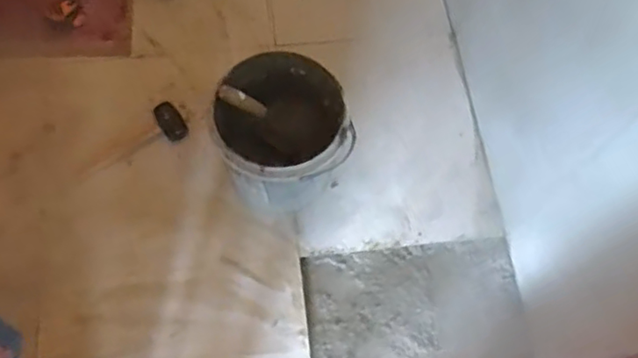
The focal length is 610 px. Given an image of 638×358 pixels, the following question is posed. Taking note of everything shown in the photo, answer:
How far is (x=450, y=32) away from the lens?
1683mm

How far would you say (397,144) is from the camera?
5.177 feet

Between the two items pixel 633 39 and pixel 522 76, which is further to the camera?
pixel 522 76

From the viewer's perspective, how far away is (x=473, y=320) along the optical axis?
1.542m

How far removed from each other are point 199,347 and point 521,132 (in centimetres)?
92.4

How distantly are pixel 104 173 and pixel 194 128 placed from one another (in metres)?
0.247

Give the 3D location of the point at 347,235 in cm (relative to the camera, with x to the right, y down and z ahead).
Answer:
(6.8, 13.6, 147.1)

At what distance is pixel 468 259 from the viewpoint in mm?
1532

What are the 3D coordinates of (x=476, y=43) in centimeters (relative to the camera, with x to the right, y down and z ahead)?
(41.0, -35.4, 159.9)

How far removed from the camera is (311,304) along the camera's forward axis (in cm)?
145.2

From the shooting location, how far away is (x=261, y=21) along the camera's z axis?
65.29 inches

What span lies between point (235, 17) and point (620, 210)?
1.062 m

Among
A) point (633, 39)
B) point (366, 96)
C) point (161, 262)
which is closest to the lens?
point (633, 39)

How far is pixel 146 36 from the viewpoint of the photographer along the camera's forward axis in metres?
1.630

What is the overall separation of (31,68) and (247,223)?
72.5 centimetres

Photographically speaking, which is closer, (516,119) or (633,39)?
(633,39)

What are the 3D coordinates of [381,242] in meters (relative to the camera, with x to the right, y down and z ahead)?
(0.150, 0.153, 1.474)

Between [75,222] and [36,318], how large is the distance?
9.11 inches

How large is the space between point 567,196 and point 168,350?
0.983 metres

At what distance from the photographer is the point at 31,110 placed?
1.538 m

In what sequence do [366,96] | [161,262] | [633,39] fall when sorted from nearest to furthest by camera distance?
[633,39] → [161,262] → [366,96]

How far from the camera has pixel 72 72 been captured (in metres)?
1.589

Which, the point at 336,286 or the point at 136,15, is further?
the point at 136,15
